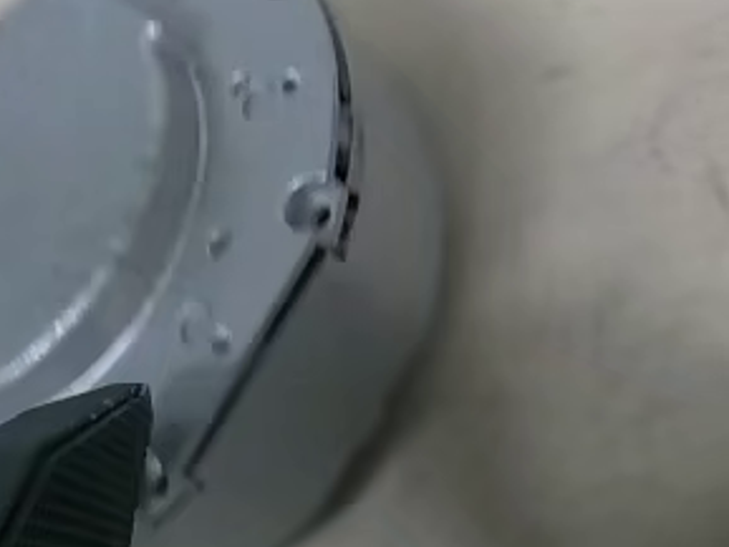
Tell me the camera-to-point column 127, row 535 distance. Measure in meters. 0.090
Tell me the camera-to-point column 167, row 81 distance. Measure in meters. 0.114
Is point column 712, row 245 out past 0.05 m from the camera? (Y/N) Y
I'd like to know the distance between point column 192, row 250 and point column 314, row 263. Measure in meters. 0.016
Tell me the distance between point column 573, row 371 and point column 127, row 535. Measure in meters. 0.054
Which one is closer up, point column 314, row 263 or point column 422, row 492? point column 314, row 263
